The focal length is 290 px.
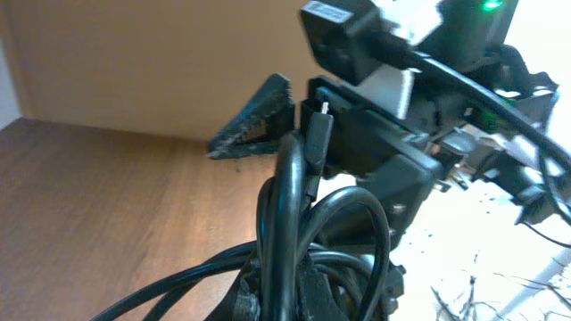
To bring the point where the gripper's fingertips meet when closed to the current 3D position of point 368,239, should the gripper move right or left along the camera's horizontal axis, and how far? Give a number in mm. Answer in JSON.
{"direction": "right", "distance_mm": 44}

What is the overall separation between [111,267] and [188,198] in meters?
0.21

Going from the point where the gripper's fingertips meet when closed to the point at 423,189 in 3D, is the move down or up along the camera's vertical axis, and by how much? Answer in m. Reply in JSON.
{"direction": "up", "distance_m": 0.019}

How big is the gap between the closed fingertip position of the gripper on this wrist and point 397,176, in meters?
0.08

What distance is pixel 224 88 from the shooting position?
807 mm

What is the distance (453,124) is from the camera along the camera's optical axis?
239mm

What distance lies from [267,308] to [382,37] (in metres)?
0.14

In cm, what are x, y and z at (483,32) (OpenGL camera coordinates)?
(13.3, 8.7, -19.3)

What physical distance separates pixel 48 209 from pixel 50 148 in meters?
0.23

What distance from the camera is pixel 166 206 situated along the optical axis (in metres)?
0.62

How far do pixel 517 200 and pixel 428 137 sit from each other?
0.34 m

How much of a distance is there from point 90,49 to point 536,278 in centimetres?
171.9

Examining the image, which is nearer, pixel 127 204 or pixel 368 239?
pixel 368 239

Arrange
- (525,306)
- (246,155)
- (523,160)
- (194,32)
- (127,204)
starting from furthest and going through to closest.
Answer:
(525,306)
(194,32)
(127,204)
(523,160)
(246,155)

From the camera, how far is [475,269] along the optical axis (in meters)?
1.35

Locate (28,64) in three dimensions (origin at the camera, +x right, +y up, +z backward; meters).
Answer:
(-0.646, 0.243, -0.721)

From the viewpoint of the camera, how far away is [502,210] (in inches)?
15.68

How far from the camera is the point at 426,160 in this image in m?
0.15

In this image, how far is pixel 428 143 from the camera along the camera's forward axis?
0.17 meters

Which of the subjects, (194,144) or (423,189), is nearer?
(423,189)

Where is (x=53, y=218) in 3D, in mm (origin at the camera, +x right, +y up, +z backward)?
(-436, -107, -536)

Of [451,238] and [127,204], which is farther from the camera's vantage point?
[127,204]

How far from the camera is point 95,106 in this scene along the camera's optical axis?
79.3cm

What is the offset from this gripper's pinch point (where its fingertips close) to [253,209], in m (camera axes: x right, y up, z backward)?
(-0.074, -0.080, -0.581)

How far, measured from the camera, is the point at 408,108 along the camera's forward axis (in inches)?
7.93

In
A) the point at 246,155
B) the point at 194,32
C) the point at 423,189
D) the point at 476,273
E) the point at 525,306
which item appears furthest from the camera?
the point at 476,273

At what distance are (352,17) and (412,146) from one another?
0.07 meters
